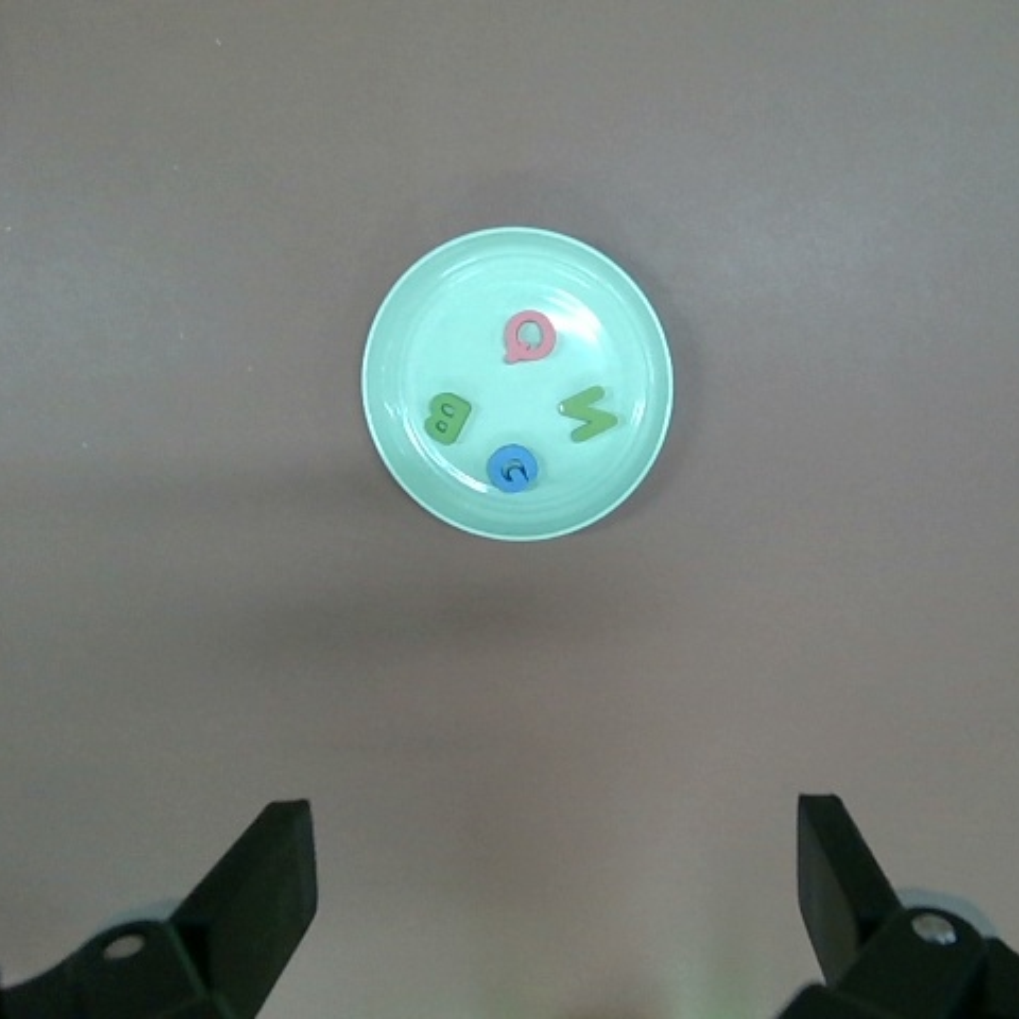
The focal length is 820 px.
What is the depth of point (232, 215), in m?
0.527
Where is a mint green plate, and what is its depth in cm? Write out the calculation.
Location: (516, 359)
Edge pixels: (406, 272), (627, 493)
Span in pixels = √((627 − 406)² + (493 − 272)²) = 313 px
Real span ≈ 19.6 cm
Distance from the camera = focal length × real span ÷ span in pixels = 820 × 19.6 ÷ 313 = 51.3 cm
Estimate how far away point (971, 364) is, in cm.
54.1
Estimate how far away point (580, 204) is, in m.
0.525
